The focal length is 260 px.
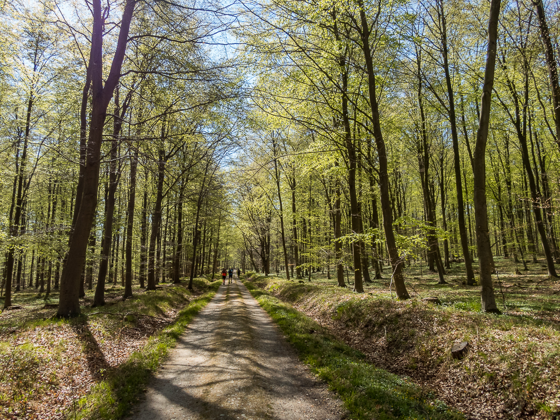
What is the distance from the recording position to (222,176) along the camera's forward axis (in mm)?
22547

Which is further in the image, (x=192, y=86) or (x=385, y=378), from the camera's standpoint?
(x=192, y=86)

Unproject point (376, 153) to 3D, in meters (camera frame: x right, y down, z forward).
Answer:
(5.89, -3.48, 16.23)

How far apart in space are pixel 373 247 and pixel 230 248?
4892 centimetres

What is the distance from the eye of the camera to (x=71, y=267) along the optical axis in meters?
8.38

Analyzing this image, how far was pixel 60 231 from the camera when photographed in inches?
619

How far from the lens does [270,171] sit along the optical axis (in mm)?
25531

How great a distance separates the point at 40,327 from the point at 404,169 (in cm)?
3170

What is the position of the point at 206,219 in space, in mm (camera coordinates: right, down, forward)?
(-7507, 952, 27172)

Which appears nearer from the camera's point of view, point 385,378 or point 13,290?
point 385,378

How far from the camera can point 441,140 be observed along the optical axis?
2370 cm

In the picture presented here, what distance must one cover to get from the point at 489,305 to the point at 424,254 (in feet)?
108

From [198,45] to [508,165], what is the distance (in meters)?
29.0

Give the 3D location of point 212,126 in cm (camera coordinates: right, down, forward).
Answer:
(-370, -457, 1458)

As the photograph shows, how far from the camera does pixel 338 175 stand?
51.3 feet

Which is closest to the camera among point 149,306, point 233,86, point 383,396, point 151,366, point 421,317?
point 383,396

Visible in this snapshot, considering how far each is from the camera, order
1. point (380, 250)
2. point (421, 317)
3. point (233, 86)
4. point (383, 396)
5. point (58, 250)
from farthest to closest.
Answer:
point (380, 250) → point (58, 250) → point (233, 86) → point (421, 317) → point (383, 396)

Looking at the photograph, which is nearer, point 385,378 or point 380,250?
point 385,378

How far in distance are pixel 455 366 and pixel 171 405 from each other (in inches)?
230

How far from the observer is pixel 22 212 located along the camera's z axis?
75.8 ft

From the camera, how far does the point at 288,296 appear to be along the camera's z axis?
1809cm

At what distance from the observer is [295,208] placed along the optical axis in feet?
87.5

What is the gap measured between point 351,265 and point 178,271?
17300 millimetres
